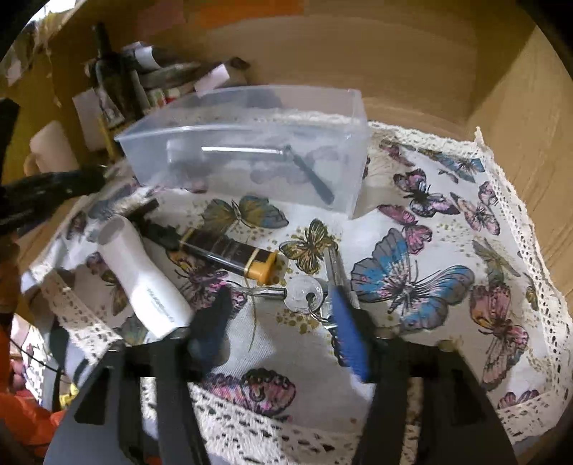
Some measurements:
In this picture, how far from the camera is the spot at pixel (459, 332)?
99 millimetres
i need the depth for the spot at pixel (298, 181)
173 millimetres
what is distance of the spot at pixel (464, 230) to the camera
157 millimetres
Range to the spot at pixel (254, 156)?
165 millimetres
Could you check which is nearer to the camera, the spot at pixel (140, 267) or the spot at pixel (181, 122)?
the spot at pixel (140, 267)
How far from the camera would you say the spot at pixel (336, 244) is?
162 millimetres
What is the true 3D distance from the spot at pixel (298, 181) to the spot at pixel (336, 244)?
58 millimetres
